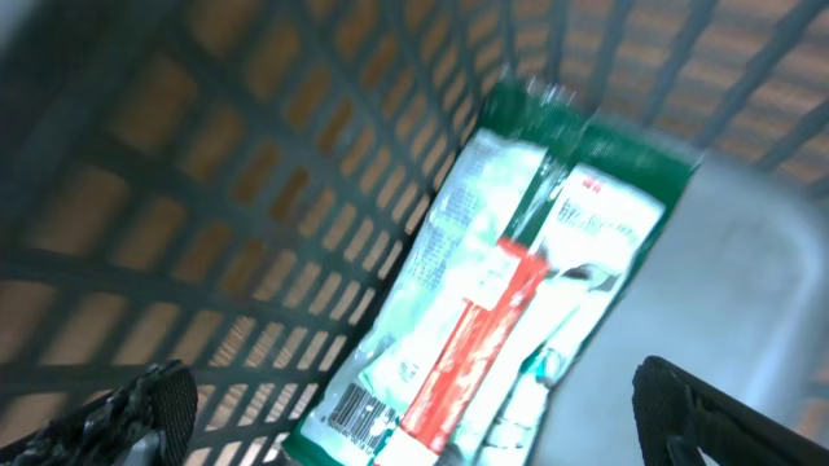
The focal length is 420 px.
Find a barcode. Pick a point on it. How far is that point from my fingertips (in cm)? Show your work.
Where the fingertips would meet: pixel (410, 382), depth ≈ 9.5 cm
Barcode: pixel (360, 412), depth ≈ 26.7 cm
Ahead = object depth − fingertip depth = 26.7 − 9.5 = 17.2 cm
Right of the fingertips ≈ -3.4 cm
Down from the fingertips ≈ 8.0 cm
Total distance = √(ahead² + right² + down²) = √(17.2² + (-3.4)² + 8.0²) = 19.3 cm
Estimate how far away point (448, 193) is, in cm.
28.4
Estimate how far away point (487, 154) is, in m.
0.285
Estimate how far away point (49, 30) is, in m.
0.089
